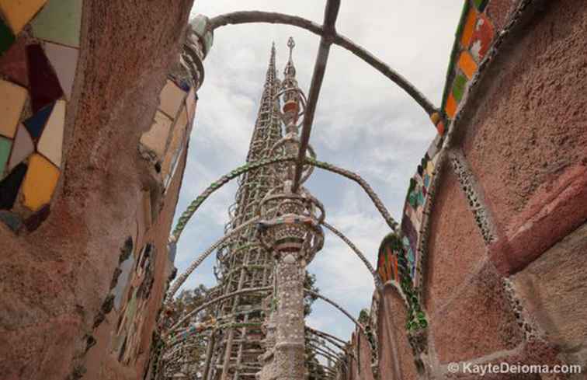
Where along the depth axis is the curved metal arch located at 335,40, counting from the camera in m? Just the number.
3.01
